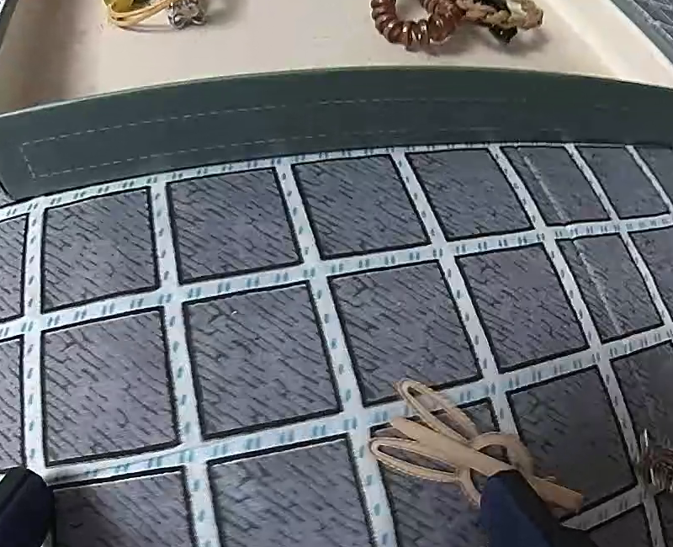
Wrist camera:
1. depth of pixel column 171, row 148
5.8 inches.
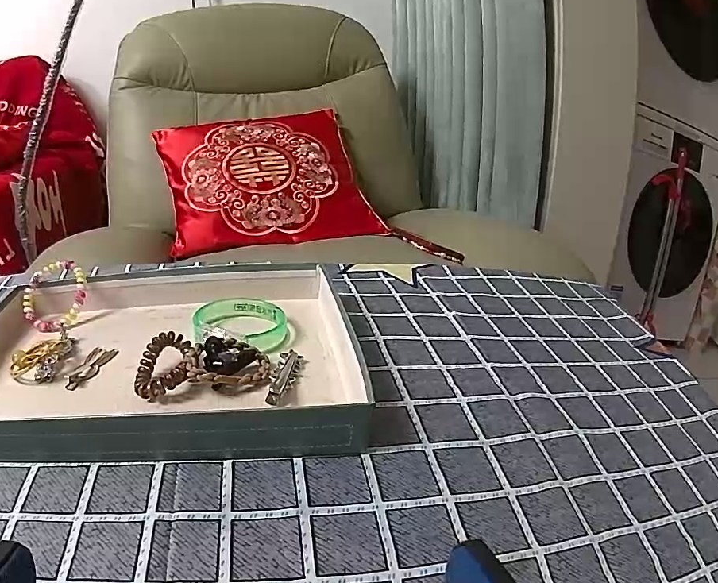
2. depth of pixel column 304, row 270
17.3 inches.
